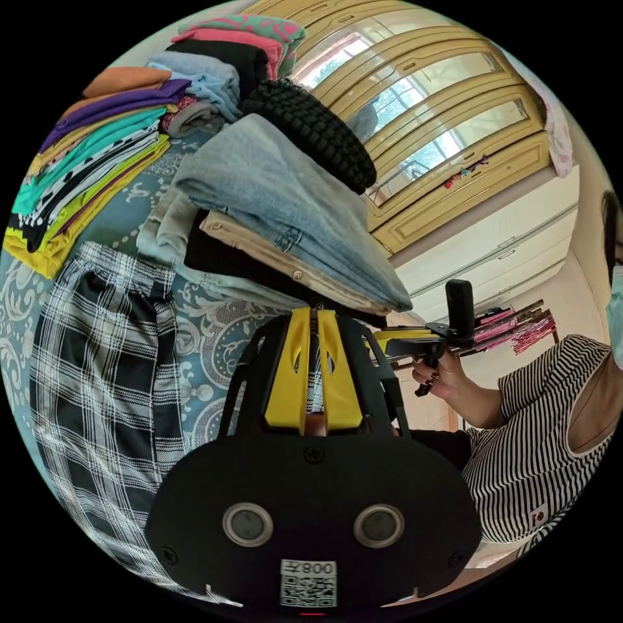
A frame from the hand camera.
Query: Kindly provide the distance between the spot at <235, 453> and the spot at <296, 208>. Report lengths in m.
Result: roughly 0.192 m
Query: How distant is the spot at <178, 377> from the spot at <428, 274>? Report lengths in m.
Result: Just about 1.922 m.
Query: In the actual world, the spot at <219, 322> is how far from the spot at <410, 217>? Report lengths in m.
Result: Approximately 1.302 m.
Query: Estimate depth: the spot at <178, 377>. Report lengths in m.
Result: Depth: 0.182 m.
